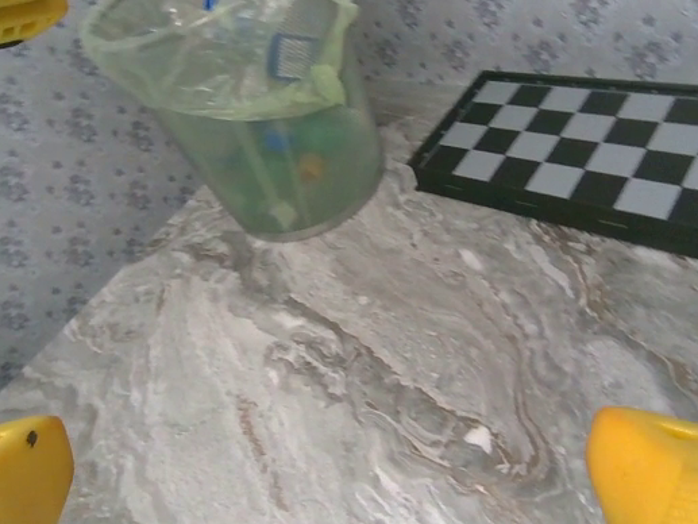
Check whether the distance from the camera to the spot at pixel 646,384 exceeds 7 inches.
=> Yes
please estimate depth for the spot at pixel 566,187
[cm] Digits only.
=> 49.2
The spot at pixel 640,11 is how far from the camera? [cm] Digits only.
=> 54.5
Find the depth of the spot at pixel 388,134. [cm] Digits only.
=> 70.6
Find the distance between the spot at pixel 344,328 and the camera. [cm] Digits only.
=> 52.4
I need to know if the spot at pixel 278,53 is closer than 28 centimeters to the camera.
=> No
